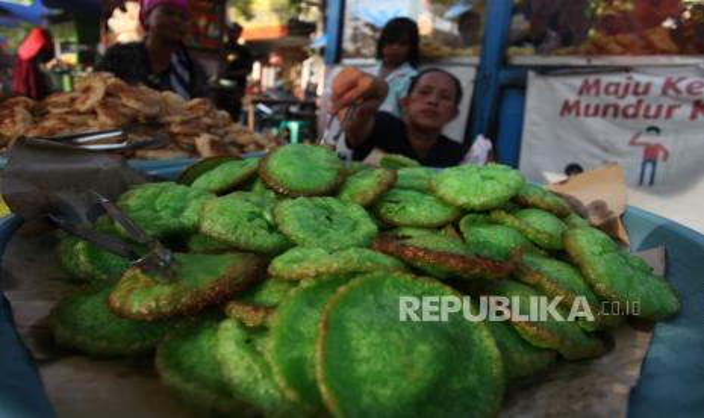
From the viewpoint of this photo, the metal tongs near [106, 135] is 1.22 metres away.
